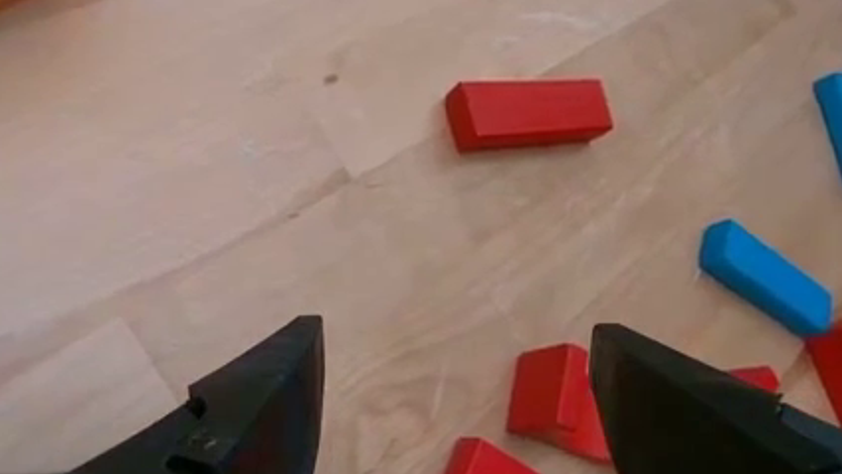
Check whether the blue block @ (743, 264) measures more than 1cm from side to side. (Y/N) Y
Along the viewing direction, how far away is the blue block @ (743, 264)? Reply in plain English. Close to 30.3cm.
